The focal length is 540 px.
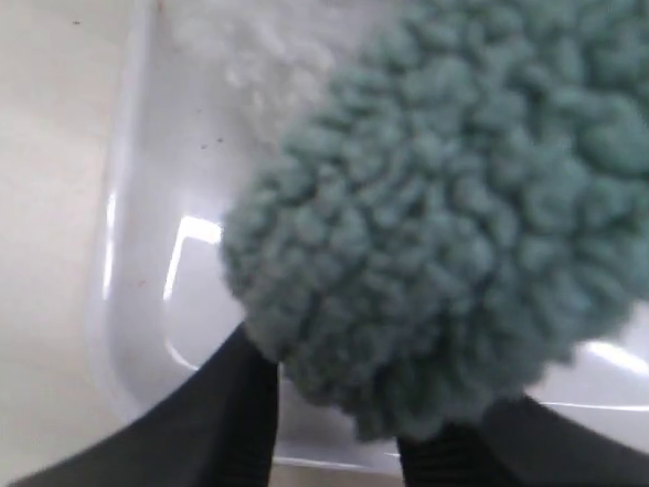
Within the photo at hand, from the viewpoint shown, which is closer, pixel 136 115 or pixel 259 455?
pixel 259 455

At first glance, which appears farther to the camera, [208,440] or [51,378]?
[51,378]

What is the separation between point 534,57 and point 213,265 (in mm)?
115

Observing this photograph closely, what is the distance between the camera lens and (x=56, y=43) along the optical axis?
16.2cm

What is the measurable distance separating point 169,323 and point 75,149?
58 millimetres

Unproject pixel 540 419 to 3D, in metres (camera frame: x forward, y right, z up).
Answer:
(0.072, 0.028, -0.022)

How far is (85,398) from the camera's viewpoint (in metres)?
0.143

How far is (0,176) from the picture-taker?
0.502 ft

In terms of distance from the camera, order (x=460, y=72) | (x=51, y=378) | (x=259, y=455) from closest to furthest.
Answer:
(x=460, y=72), (x=259, y=455), (x=51, y=378)

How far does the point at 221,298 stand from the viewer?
15.2 cm

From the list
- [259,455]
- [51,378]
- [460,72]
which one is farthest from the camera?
[51,378]

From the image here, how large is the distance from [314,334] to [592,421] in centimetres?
12.1

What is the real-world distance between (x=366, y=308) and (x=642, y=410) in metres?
0.133

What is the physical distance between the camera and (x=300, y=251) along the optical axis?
64 mm

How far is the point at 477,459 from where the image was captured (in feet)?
0.202

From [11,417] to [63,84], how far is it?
94mm

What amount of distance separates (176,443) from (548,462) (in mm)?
42

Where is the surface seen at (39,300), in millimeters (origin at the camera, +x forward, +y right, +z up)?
(147, -77, -15)

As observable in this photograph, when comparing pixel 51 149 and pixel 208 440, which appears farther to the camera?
pixel 51 149

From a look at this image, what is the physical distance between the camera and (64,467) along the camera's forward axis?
0.062 meters

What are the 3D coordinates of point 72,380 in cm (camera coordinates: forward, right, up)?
(14.4, -6.6, -3.6)

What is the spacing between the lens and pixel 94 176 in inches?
6.11

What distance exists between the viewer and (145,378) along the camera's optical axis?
0.145 m
